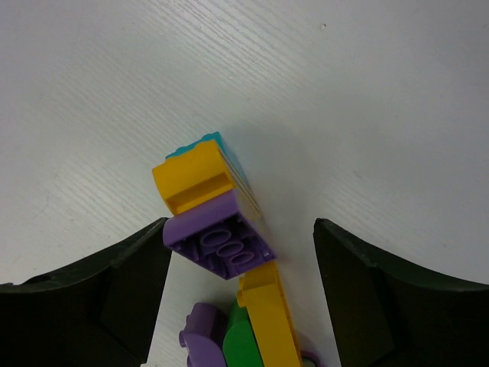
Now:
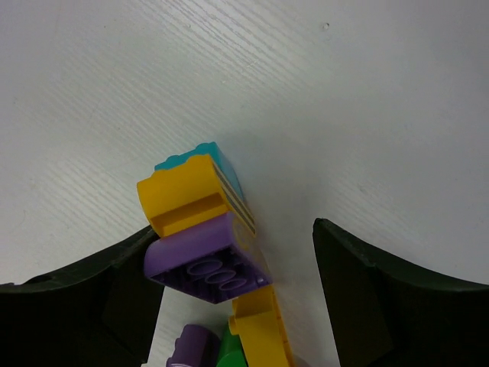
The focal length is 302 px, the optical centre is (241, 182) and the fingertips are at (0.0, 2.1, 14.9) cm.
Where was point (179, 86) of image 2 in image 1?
[191, 81]
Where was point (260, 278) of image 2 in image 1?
[266, 252]
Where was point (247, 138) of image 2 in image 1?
[252, 129]
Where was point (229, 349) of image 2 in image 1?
[237, 319]
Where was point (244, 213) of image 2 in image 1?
[248, 195]
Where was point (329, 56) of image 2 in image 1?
[327, 54]
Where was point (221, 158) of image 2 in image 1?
[226, 147]
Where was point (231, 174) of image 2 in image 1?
[235, 163]
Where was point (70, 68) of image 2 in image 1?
[91, 66]
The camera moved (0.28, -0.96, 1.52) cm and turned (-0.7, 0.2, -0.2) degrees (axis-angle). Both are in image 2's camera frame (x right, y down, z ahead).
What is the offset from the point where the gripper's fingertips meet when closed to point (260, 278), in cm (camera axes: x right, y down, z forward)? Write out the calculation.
Same point in image 1: (266, 252)
Lens distortion: small
Corrected for the turn = (266, 252) rotated by (0.7, -0.2, 0.2) degrees = (265, 248)
Parallax in y = 248 - 278 = -30 px
Pixels from centre = 248 - 182 = 66 px
Depth = (focal length * move down - pixels from centre * move ahead) / parallax = (302 * (-0.96) - 66 * 1.52) / (-30) = (-289.92 - 100.32) / (-30) = -390.24 / (-30) = 13.0 cm
Right of the camera = (x - centre x) * depth / focal length = (260 - 241) * 13.0 / 302 = 0.8 cm
Down from the camera = (y - centre y) * depth / focal length = (278 - 182) * 13.0 / 302 = 4.1 cm
Offset = (right, down, depth) - fingertips = (0.8, 4.1, 13.0) - (0.0, 2.1, 14.9) = (0.8, 2.0, -1.9) cm
Between the fingers? maybe
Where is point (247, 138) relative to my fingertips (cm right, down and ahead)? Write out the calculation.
Same point in image 1: (252, 129)
Lens distortion: small, but the parallax is too slight for a reliable depth
Estimated depth ~ 15.9 cm
Right of the camera = (x - centre x) * depth / focal length = (247 - 241) * 15.9 / 302 = 0.3 cm
Down from the camera = (y - centre y) * depth / focal length = (138 - 182) * 15.9 / 302 = -2.3 cm
Offset = (right, down, depth) - fingertips = (0.3, -2.3, 15.9) - (0.0, 2.1, 14.9) = (0.3, -4.4, 1.0) cm
Between the fingers? no
